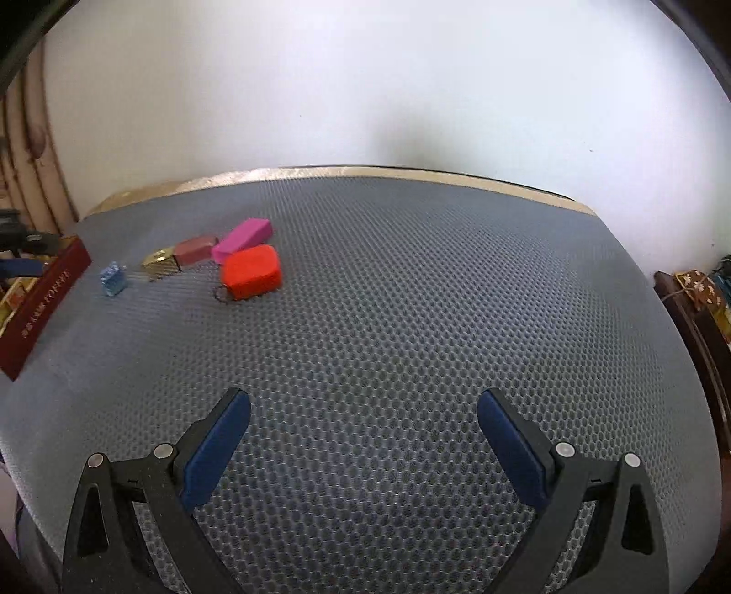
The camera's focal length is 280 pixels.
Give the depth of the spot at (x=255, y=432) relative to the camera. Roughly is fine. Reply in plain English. Estimated at 14 cm.
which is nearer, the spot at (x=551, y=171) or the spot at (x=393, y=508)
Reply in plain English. Looks like the spot at (x=393, y=508).
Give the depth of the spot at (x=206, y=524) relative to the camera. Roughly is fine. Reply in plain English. Roughly 10 cm.
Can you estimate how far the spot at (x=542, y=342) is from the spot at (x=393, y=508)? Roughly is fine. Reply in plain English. approx 15 cm
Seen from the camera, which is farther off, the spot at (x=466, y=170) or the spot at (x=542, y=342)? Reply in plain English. Looks like the spot at (x=466, y=170).
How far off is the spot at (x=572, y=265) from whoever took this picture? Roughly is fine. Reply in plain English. I'd say 24 cm.
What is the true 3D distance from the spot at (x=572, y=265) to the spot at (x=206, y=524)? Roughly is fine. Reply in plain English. Somewhere around 37 cm.
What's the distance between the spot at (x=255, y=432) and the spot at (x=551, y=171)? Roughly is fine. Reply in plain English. Looks like 56 cm.
